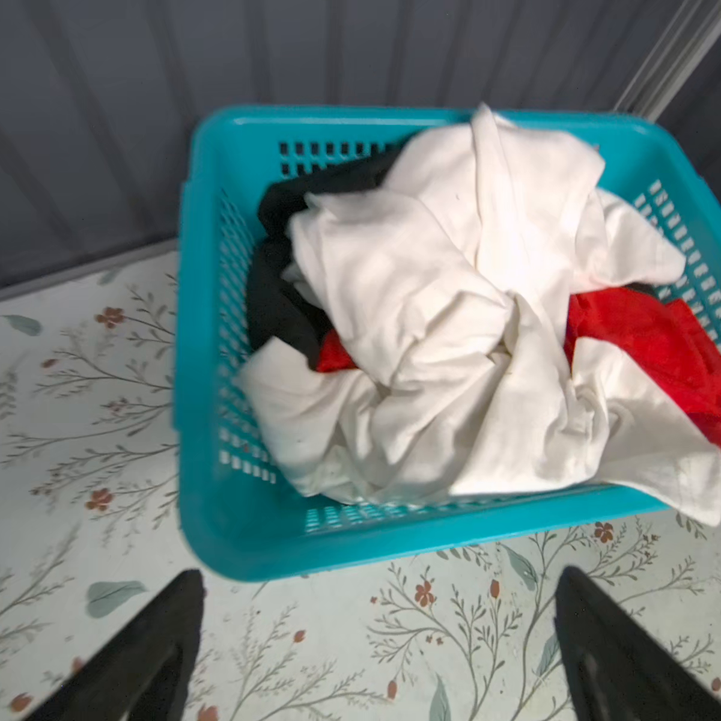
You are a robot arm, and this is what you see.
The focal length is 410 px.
Q: After a 80 millimetres push forward along its pointing axis, is the end effector still shy of the basket located at (230, 536)? Answer NOT_FOUND if you can't see it.
A: No
